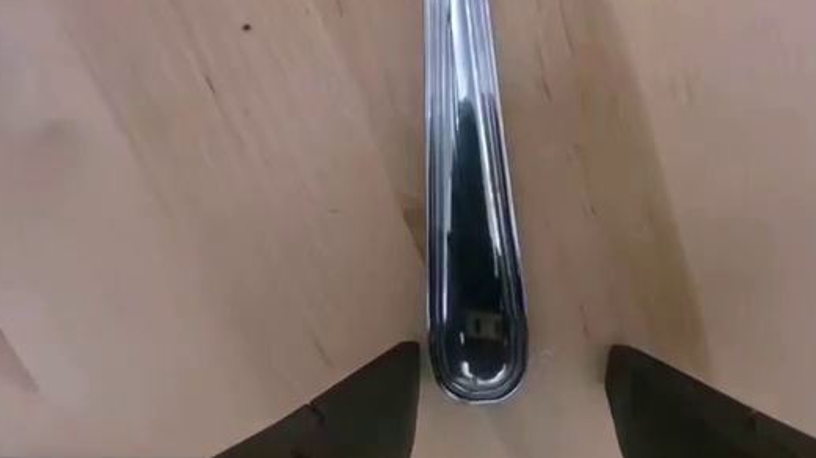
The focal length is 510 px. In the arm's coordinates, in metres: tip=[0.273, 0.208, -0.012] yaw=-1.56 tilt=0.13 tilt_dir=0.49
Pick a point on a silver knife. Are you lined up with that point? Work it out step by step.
Silver knife: pixel (466, 196)
Going straight down, the gripper lands at: (523, 364)
Gap right in the picture ≈ -0.013 m
Gap up in the picture ≈ 0.036 m
Picture right, in the arm's axes = (cos(yaw), sin(yaw)) = (cos(-1.56), sin(-1.56)) = (0.011, -1.000)
Picture up, in the arm's axes = (-sin(yaw), cos(yaw)) = (1.000, 0.011)
Move = gap right × picture right + gap up × picture up = -0.013 × (0.011, -1.000) + 0.036 × (1.000, 0.011) = (0.036, 0.013) m
New position = tip + move = (0.273, 0.208) + (0.036, 0.013) = (0.309, 0.221) m
Distance to move = √(0.036² + 0.013²) = 0.038 m
Lined up (within 0.02 m)? 0.038 ≥ 0.02, so no
